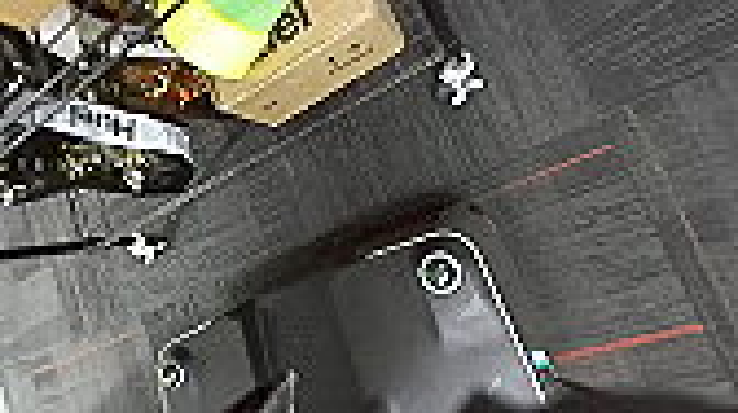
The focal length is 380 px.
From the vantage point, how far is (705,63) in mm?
615

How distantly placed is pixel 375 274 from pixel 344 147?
1.280ft

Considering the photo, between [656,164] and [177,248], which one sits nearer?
[656,164]

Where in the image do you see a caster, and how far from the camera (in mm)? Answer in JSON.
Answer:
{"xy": [459, 76], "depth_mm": 680}

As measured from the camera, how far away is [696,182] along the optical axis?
2.050 ft

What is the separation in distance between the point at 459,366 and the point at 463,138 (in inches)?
17.54

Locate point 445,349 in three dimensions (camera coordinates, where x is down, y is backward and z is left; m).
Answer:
(0.184, -0.506, -0.115)

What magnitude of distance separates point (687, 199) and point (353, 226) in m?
0.605

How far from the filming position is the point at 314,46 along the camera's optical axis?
49.9cm

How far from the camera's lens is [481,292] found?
0.491m

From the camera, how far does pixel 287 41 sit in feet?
1.679

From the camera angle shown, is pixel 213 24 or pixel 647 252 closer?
pixel 213 24

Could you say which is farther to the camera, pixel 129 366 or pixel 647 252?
pixel 129 366

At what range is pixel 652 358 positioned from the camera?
0.658m

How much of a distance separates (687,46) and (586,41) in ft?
0.485

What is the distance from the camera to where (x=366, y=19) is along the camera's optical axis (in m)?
0.479

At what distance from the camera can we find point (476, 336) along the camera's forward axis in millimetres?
490

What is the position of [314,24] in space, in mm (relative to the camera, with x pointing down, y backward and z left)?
(-241, -495, 57)
